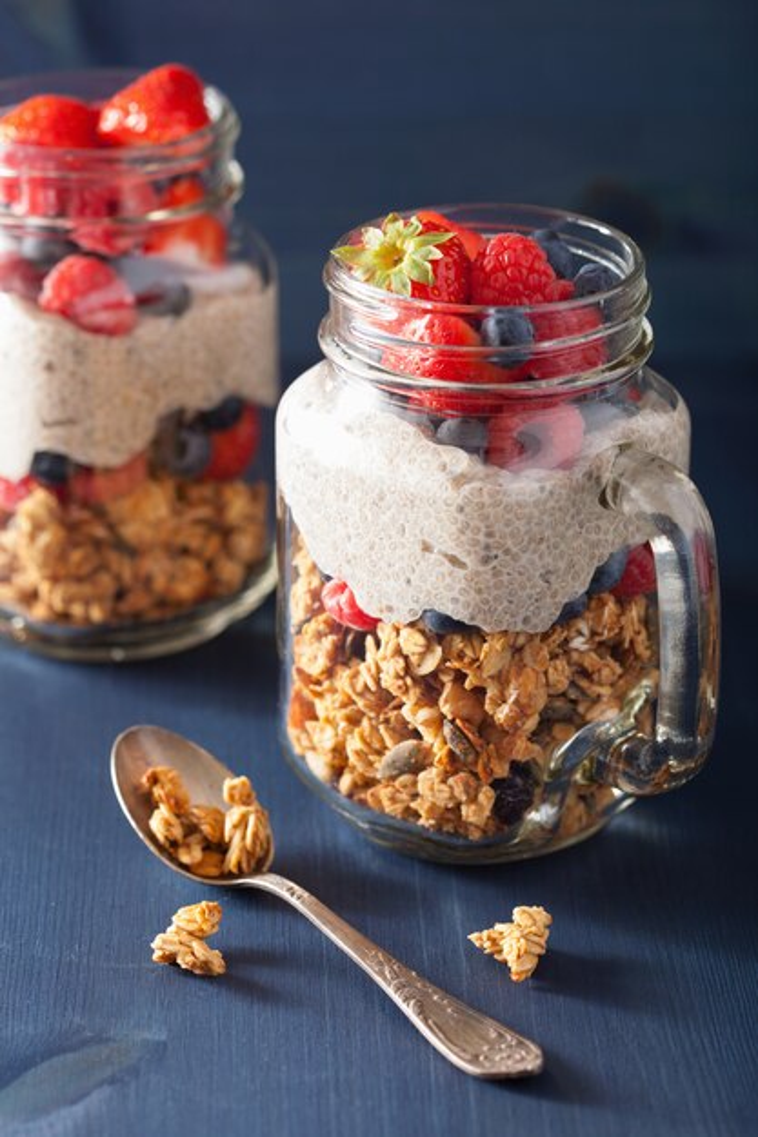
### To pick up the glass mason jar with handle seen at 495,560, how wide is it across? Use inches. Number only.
3.4

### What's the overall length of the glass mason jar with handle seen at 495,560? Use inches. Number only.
5.2

